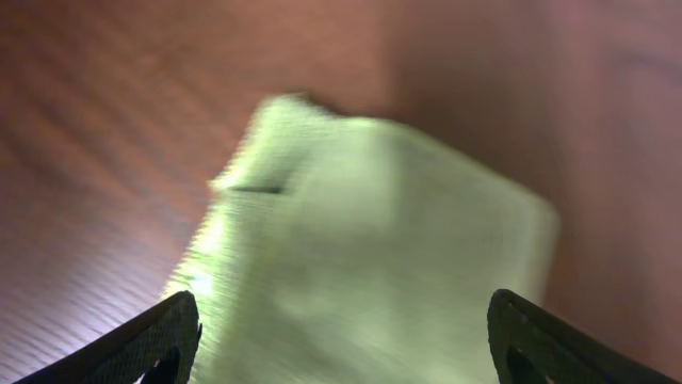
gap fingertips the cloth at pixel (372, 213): 87 millimeters
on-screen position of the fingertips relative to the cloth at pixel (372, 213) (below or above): below
